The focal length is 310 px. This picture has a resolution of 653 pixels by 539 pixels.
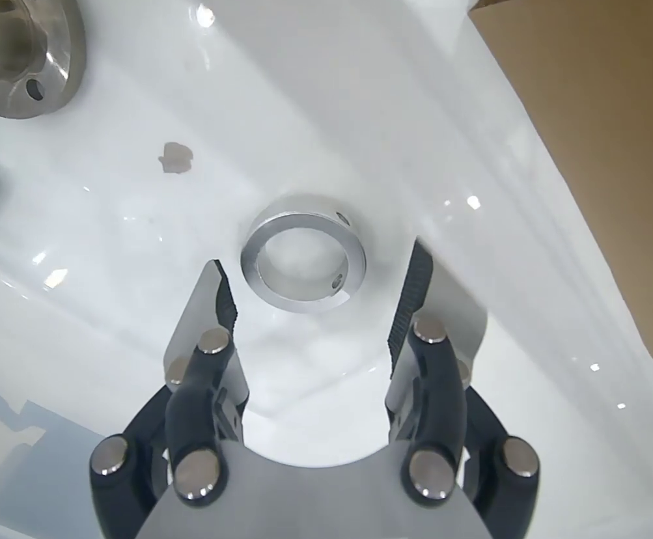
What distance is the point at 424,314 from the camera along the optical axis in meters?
0.093

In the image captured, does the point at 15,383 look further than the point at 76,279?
Yes

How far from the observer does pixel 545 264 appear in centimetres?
14.9

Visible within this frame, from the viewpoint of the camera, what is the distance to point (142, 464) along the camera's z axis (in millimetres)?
76

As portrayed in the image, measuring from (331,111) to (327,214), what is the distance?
0.131 feet

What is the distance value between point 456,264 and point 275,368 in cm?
12.4

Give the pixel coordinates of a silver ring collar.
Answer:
(303, 262)

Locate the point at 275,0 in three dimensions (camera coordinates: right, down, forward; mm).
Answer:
(-16, -85, 90)

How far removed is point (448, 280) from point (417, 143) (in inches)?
2.22

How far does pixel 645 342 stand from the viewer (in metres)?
0.168

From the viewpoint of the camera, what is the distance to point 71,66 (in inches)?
3.84

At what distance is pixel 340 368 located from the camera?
19.9cm

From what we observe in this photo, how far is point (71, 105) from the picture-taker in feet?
0.363

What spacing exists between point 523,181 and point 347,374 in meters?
0.145

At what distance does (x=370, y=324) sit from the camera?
0.580ft

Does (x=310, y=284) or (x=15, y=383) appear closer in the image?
(x=310, y=284)

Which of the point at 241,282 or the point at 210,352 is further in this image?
the point at 241,282

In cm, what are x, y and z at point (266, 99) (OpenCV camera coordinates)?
(-2.2, -6.1, 10.9)
